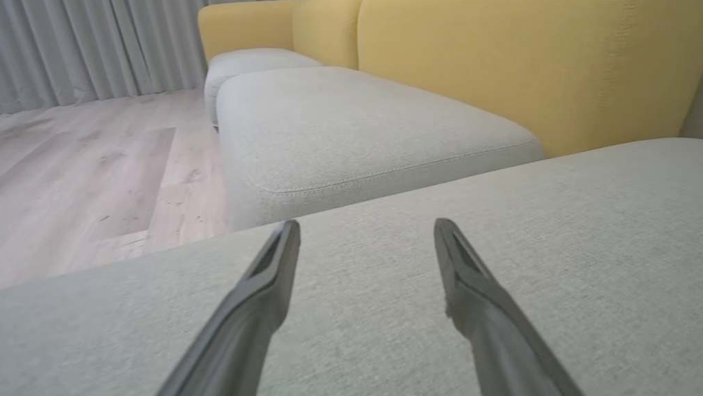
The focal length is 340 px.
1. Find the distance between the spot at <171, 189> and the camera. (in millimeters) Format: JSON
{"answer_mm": 1285}
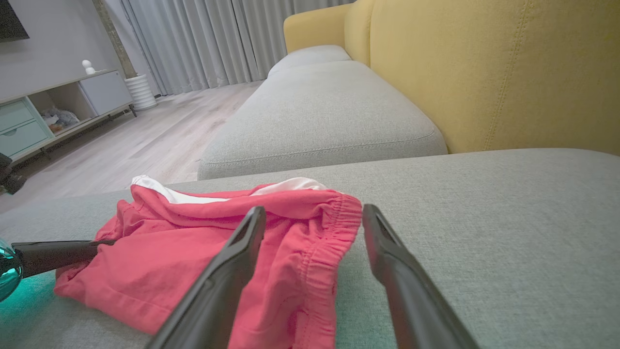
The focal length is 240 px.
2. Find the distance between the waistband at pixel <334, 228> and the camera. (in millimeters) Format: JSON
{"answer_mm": 146}
